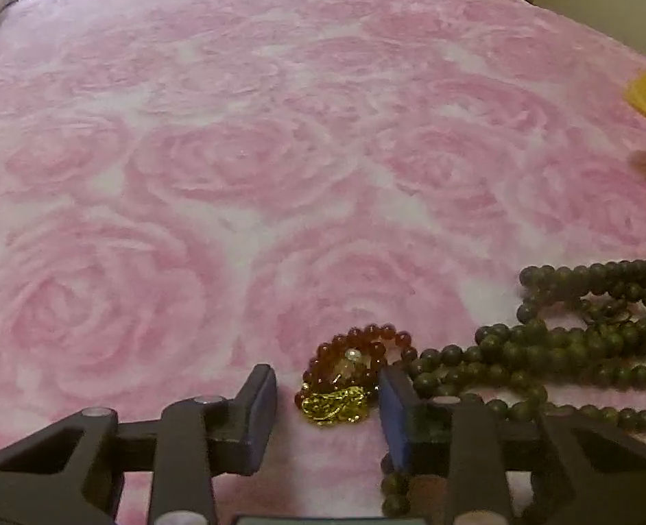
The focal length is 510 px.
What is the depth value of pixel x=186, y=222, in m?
Its depth is about 0.236 metres.
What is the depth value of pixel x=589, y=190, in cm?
Close to 24.8 centimetres.
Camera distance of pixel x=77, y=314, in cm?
I'd estimate 18.9 centimetres.
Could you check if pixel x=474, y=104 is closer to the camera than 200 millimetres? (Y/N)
N.
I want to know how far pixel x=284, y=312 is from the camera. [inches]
Around 7.5 inches.
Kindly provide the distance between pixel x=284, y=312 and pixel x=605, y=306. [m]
Around 0.125 metres.
